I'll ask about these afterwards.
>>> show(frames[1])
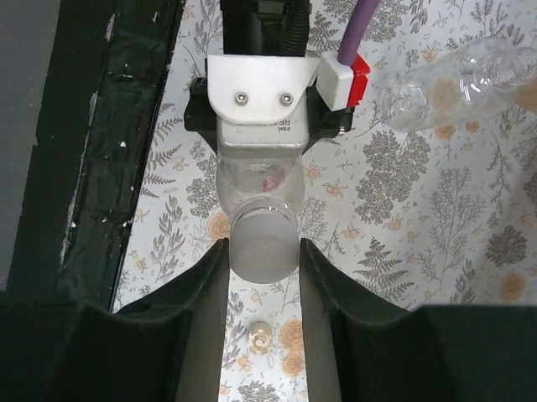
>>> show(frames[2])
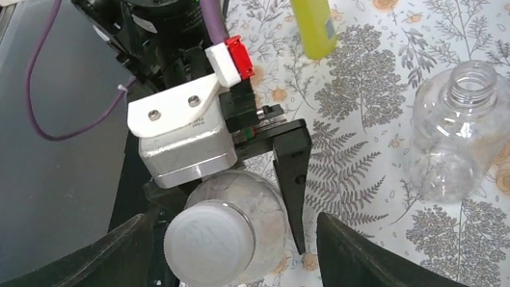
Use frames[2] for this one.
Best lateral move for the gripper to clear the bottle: left.
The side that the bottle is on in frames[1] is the right.
